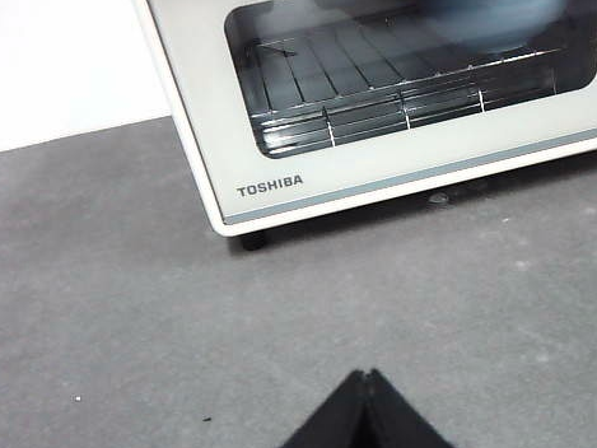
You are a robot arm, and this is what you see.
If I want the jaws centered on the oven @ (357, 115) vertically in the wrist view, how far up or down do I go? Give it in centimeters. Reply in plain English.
The oven is 3.7 centimeters up.

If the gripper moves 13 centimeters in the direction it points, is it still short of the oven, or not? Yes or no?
yes

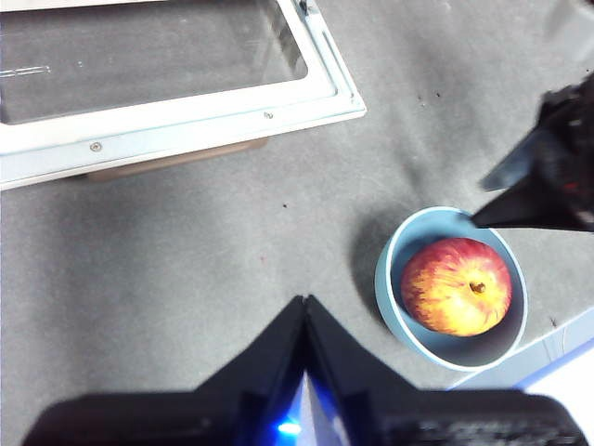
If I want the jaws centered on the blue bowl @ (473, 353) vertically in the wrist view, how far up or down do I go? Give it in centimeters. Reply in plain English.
The blue bowl is 13.3 centimeters down.

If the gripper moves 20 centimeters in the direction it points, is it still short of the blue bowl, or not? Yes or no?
no

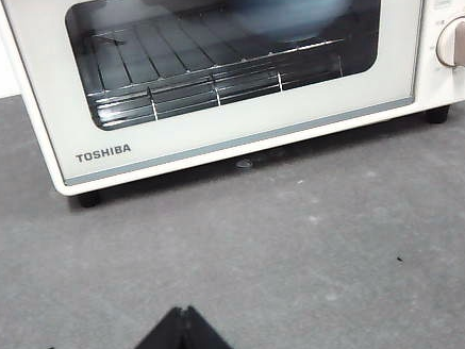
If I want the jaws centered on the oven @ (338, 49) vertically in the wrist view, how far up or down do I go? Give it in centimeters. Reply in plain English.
The oven is 6.7 centimeters up.

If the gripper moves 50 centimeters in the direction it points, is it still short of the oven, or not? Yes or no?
no

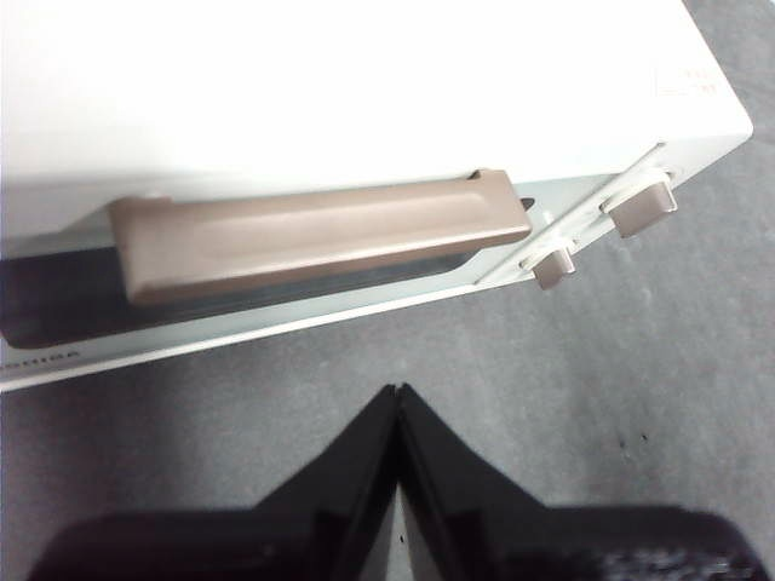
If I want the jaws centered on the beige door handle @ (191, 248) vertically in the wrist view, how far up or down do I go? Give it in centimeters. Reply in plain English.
The beige door handle is 2.9 centimeters up.

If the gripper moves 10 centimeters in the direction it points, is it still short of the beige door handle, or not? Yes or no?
no

